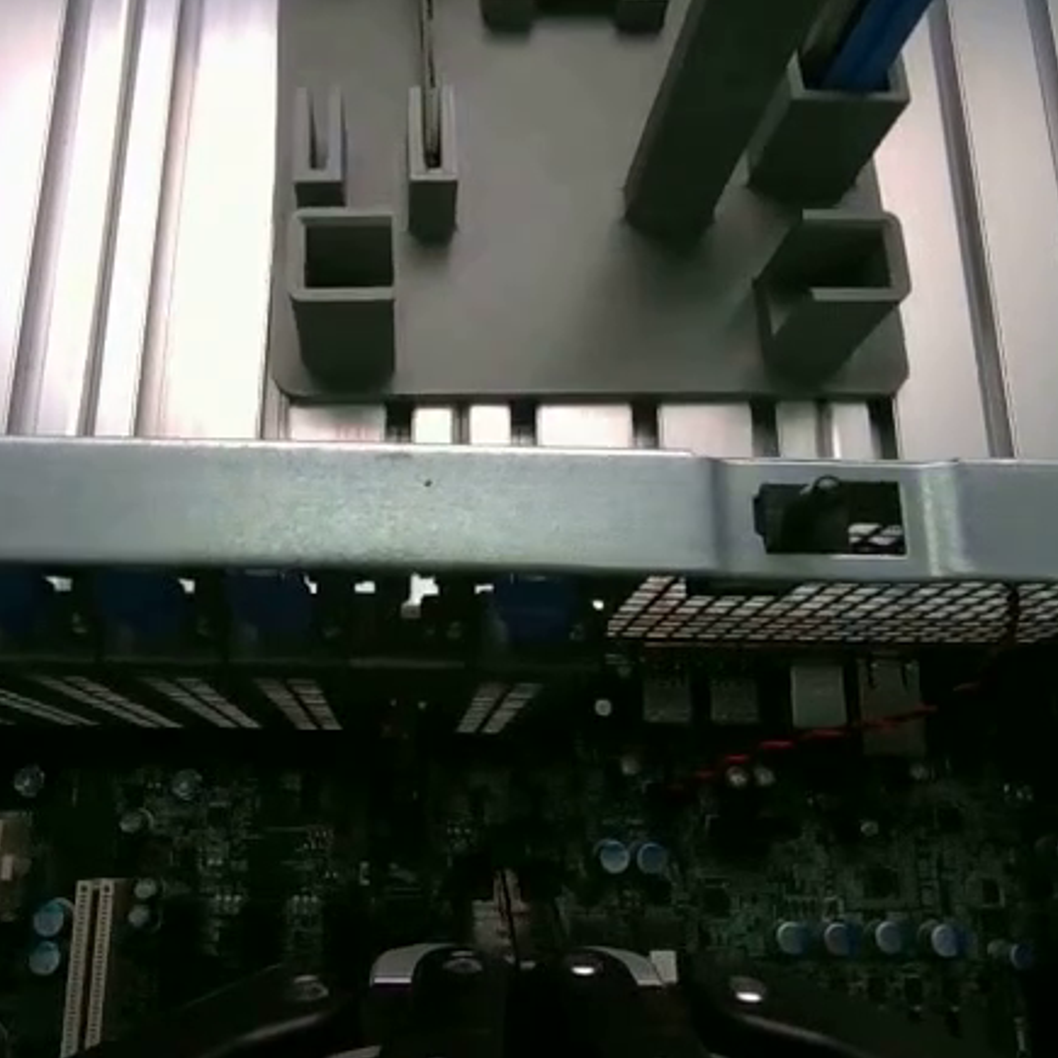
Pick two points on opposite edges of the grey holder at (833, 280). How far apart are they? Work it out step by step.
Actual size ≈ 3.9 cm
Edges: (780, 243), (873, 329)
Apparent size = √((873 − 780)² + (329 − 243)²) = 127 px
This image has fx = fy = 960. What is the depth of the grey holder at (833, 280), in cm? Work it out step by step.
Distance = focal length × actual size ÷ apparent size = 960 × 3.9 ÷ 127 = 29.5 cm
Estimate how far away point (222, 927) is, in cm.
24.7
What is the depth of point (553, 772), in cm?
26.2
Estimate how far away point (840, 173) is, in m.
0.326
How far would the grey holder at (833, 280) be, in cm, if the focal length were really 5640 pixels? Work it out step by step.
Distance = focal length × actual size ÷ apparent size = 5640 × 3.9 ÷ 127 = 173.2 cm
